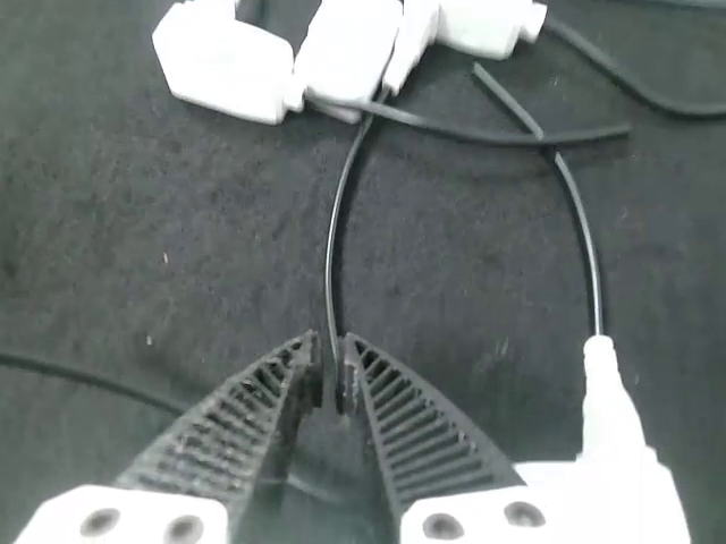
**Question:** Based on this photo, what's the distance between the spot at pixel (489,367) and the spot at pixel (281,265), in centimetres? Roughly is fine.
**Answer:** Around 8cm.

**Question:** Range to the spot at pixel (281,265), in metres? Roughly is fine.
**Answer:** It's 0.18m away.

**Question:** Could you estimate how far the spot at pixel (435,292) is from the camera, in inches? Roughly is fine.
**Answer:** 7in or so.

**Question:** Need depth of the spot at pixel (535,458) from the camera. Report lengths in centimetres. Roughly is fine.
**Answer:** Around 15cm.

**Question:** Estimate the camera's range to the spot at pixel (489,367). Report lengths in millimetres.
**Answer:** That's 163mm.

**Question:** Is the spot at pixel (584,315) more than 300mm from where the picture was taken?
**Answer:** nope

